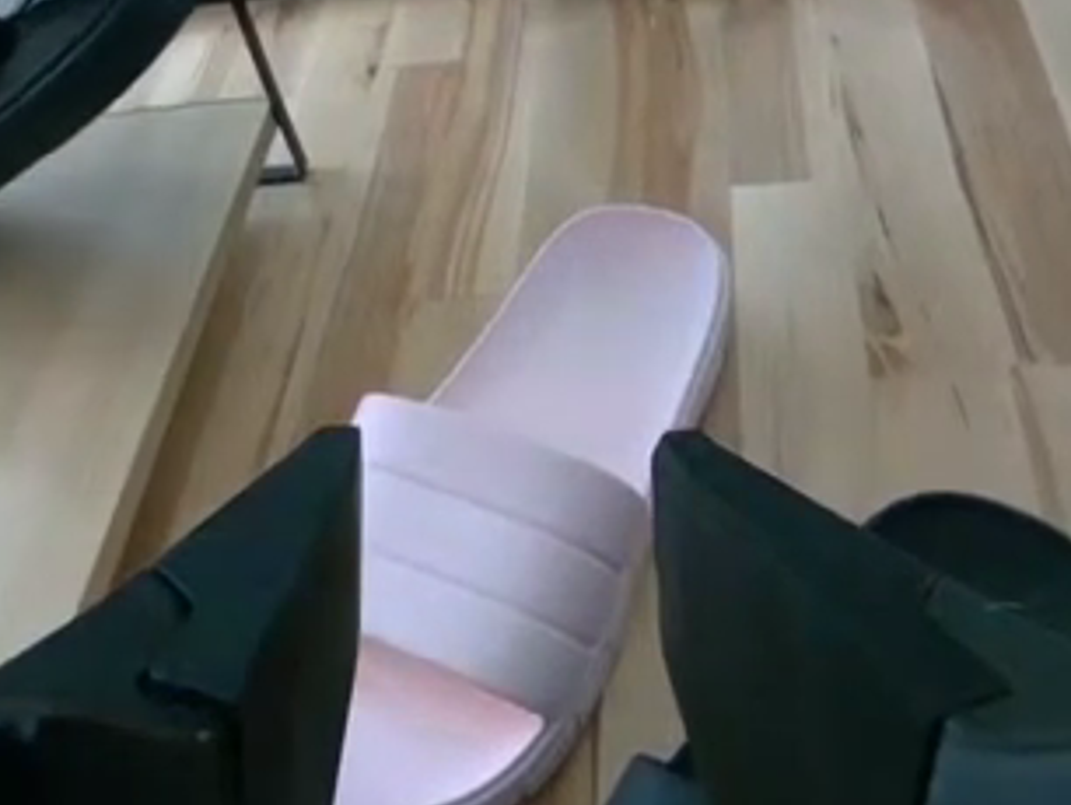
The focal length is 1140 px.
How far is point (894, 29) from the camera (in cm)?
53.2
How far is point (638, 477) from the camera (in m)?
0.361
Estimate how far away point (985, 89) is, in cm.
48.8
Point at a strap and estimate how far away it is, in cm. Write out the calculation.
Position in the image: (502, 523)
Endpoints: (432, 659), (523, 439)
Size in pixels = sqrt((523 - 432)**2 + (659 - 439)**2) = 238 px
Real size ~ 6.7 cm
Depth = focal length * real size / size in pixels = 1140 * 6.7 / 238 = 32.1 cm
